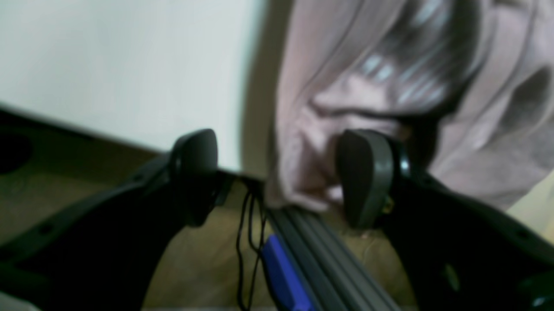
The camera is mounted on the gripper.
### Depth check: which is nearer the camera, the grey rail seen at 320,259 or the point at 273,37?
The point at 273,37

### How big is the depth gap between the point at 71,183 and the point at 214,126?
599 millimeters

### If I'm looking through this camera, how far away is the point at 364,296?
268 millimeters

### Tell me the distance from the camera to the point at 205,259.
1083 millimeters

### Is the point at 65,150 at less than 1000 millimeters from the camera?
Yes

